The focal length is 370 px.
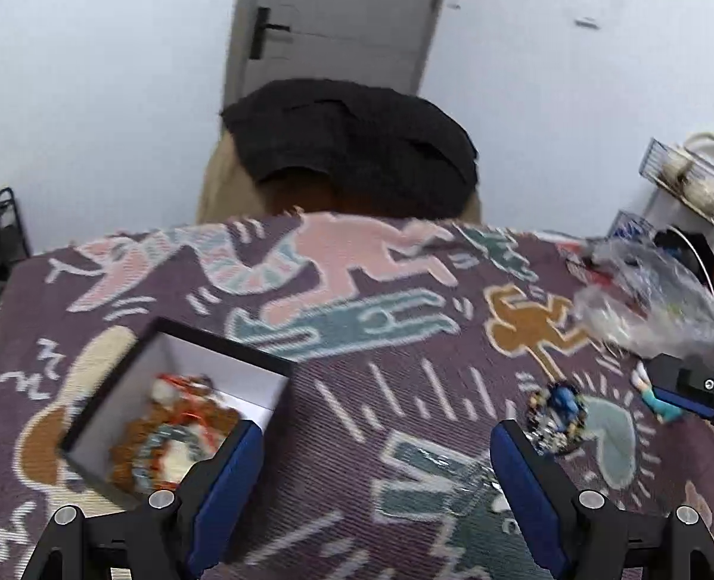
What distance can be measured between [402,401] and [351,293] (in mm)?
135

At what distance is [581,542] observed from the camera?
5.3cm

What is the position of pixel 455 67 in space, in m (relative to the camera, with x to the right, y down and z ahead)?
(0.403, -0.967, 1.326)

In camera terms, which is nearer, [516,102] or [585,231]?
[585,231]

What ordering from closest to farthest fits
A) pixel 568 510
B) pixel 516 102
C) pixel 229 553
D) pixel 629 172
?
pixel 568 510, pixel 229 553, pixel 629 172, pixel 516 102

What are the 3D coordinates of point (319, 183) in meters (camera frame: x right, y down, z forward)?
(-0.068, -0.189, 0.631)

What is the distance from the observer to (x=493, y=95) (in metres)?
1.168

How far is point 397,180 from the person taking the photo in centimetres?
62.0

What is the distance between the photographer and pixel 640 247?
42.7cm

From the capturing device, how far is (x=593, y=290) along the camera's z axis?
418 mm

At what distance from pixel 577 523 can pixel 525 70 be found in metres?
1.351

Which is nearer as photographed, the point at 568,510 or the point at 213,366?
the point at 568,510

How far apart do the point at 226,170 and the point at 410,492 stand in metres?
0.525

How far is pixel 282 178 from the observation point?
1.864ft

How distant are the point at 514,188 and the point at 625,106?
50.8 cm

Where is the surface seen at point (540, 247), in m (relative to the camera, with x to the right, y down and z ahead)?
(0.295, -0.075, 0.540)

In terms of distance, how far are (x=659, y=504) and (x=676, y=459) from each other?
80 millimetres

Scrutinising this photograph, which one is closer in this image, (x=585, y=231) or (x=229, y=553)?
(x=229, y=553)

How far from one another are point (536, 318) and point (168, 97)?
1.524 meters

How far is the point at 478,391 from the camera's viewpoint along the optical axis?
0.965 feet

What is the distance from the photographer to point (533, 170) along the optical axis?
106.2 centimetres

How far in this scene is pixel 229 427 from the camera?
0.699ft

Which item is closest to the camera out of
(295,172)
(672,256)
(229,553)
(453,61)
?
(229,553)
